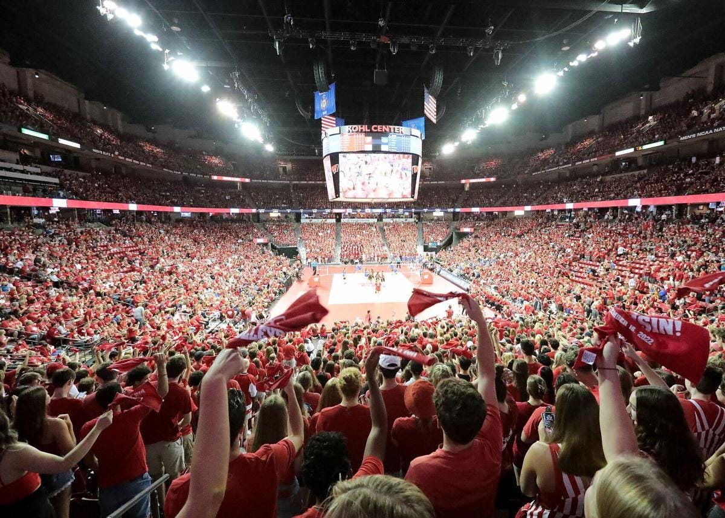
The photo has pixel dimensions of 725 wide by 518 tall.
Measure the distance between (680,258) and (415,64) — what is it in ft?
62.8

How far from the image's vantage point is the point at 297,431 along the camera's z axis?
2.50m

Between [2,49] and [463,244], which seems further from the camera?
[463,244]

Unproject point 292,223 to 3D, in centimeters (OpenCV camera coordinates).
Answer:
(-1025, -519, 5044)

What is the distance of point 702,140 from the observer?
27156 mm

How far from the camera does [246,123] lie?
2805cm

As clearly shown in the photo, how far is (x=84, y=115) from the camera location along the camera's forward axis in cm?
2967

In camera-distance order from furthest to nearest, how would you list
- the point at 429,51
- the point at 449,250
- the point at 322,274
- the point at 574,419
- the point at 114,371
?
the point at 449,250
the point at 322,274
the point at 429,51
the point at 114,371
the point at 574,419

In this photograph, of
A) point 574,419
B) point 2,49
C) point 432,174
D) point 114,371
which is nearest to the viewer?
point 574,419

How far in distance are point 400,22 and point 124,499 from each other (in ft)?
62.4

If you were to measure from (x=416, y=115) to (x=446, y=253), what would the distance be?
52.7ft

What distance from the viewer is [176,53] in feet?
53.2

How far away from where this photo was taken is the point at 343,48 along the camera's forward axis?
65.3 feet

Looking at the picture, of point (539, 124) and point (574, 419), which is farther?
point (539, 124)

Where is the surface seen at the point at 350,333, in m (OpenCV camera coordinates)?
(-0.44, 2.68, 12.34)

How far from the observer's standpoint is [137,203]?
100 feet

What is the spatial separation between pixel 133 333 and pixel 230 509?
1275 centimetres

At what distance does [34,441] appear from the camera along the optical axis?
3.10m

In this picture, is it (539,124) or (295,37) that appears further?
(539,124)

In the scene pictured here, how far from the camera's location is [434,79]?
20344 millimetres

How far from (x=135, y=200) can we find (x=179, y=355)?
106 ft

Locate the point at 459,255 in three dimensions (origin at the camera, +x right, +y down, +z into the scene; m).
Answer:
(10.79, -0.44, 38.22)

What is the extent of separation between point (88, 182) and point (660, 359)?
34.8m
